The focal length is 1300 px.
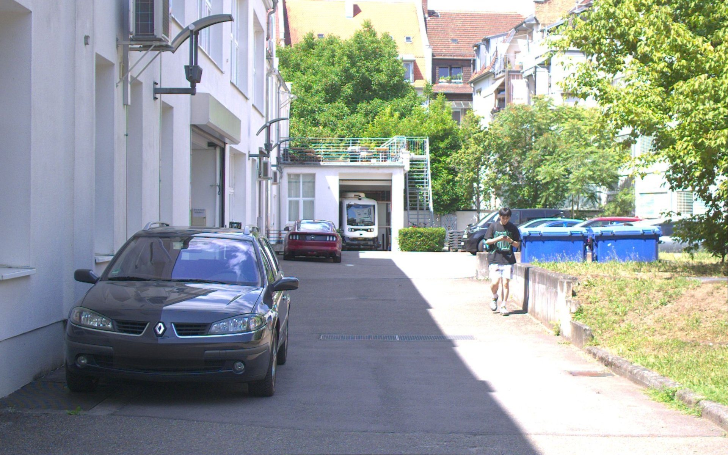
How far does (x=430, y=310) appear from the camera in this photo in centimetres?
2204

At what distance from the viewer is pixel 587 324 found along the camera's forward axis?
655 inches

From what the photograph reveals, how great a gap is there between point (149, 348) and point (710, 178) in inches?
391

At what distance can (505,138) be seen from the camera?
2556 inches

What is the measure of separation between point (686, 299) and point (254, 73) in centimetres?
2095

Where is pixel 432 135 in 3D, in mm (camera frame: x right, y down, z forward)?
(3823, -4718, 70642)

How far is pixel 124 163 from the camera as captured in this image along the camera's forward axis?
608 inches

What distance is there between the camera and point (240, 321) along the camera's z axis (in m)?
10.6

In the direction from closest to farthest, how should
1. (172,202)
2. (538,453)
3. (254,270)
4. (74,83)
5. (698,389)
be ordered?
(538,453), (698,389), (74,83), (254,270), (172,202)

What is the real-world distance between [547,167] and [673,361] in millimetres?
52072

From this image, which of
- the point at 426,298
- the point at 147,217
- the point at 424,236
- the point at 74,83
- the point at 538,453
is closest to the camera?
the point at 538,453

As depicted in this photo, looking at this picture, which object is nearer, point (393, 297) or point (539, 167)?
point (393, 297)

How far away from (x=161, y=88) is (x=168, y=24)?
2801mm

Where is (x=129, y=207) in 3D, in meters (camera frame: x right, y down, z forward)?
(-2.79, -0.18, 15.63)

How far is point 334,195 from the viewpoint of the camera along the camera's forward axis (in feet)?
194

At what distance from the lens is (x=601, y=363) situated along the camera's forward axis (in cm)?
1502

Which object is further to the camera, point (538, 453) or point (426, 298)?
point (426, 298)

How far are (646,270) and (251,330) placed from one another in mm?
11070

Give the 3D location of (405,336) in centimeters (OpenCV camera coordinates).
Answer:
(62, 157, 1804)

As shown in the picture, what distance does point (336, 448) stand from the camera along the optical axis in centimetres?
900

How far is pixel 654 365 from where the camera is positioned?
13.4 meters

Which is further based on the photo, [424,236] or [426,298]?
[424,236]

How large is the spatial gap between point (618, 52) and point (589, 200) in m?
47.8
